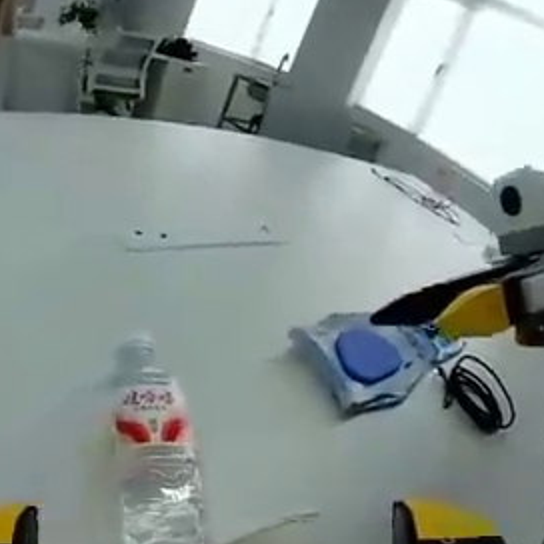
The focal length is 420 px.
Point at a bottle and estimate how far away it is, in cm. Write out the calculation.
Position in the image: (157, 467)
Endpoints: (116, 456), (194, 448)
Apparent span = √((194 − 116)² + (456 − 448)²) = 78 px
True span ≈ 4.7 cm
Depth = focal length × true span ÷ apparent span = 420 × 4.7 ÷ 78 = 25.3 cm
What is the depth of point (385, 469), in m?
0.356
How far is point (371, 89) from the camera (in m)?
2.553
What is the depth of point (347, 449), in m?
0.362
